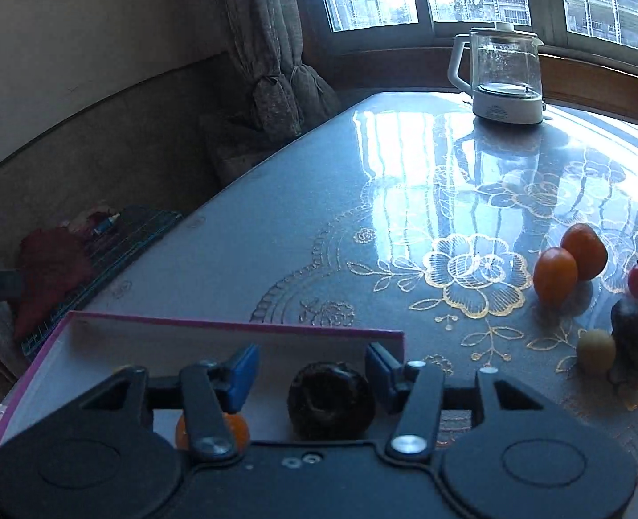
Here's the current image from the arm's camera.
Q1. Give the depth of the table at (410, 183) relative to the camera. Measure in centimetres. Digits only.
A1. 35.5

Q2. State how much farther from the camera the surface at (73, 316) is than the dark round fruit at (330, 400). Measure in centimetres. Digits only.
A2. 10.1

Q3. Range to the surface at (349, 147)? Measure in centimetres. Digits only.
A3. 47.9

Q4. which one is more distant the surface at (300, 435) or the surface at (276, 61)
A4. surface at (276, 61)

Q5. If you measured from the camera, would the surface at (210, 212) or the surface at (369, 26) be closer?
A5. surface at (210, 212)

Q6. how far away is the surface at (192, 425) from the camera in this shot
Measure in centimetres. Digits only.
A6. 6.2

